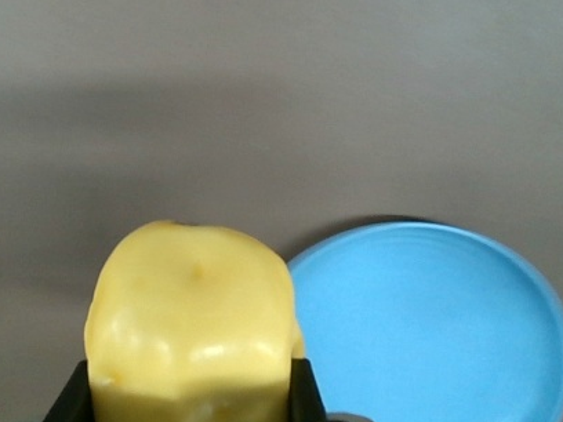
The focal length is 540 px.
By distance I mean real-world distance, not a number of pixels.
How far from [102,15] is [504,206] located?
267 millimetres

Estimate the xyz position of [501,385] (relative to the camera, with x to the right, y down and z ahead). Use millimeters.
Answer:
(138, 110, 355)

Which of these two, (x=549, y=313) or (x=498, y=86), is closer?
(x=498, y=86)

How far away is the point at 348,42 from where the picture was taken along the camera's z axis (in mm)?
308

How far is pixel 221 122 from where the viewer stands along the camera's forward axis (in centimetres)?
32.3

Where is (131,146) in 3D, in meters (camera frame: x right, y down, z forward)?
(-0.095, -0.041, 0.329)

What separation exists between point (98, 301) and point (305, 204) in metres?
0.204

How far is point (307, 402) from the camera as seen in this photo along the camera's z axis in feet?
0.436

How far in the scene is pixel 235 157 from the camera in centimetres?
32.9

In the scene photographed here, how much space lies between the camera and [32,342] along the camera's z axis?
37.0 cm

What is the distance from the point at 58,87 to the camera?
31.9 centimetres

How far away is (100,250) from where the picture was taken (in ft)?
1.144

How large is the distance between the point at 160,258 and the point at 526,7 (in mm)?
260

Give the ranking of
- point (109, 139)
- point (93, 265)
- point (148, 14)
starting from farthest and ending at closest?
point (93, 265), point (109, 139), point (148, 14)

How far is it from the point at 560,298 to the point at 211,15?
27.5cm

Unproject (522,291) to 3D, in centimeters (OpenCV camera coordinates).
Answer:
(14.3, 4.8, 33.6)

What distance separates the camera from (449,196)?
1.091ft

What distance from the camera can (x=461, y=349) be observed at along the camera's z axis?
35.0 cm

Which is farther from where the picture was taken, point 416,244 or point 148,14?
point 416,244

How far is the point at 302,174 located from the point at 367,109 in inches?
2.14

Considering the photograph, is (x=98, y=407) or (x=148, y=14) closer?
(x=98, y=407)

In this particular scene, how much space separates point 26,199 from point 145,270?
236mm

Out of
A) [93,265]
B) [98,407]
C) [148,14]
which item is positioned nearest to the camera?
[98,407]
